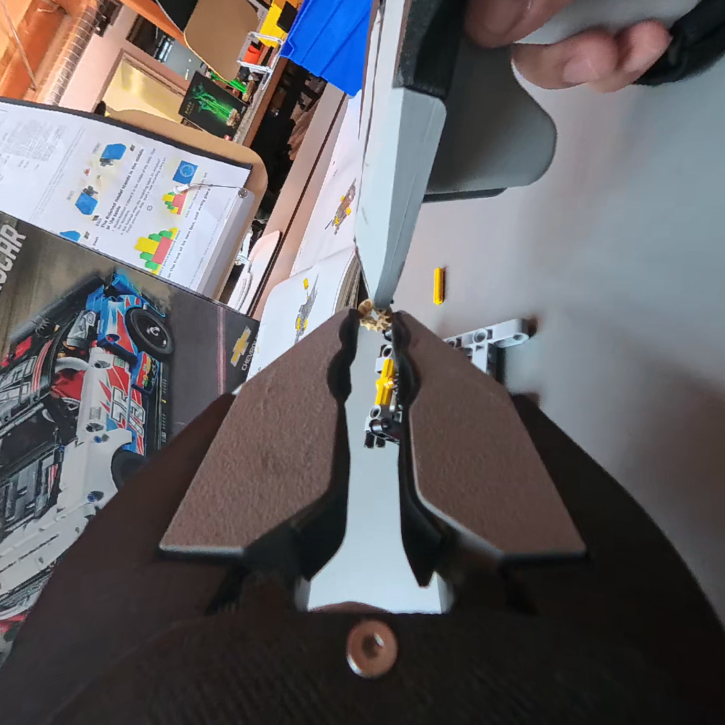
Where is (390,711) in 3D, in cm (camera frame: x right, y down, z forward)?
(0.3, 3.7, 4.6)

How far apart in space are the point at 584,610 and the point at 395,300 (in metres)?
0.23

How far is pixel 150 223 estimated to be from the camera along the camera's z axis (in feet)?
1.80

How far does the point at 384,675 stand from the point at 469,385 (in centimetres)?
6.1

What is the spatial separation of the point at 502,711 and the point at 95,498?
1.612 ft

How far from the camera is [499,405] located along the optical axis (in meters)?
0.09

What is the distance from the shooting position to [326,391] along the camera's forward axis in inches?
3.78

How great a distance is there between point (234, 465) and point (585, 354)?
12.4 centimetres

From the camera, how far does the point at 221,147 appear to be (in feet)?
1.88

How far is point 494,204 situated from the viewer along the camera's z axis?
219 millimetres

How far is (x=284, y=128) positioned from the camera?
1993 millimetres

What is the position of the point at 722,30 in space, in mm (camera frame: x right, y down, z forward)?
(119, -110, 133)

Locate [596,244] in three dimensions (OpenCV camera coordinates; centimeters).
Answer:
(9.0, -4.5, 15.7)

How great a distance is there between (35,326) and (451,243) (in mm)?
377

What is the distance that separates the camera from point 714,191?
0.420 ft

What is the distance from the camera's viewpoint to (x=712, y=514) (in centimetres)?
10.2

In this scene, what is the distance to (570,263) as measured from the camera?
6.49 inches
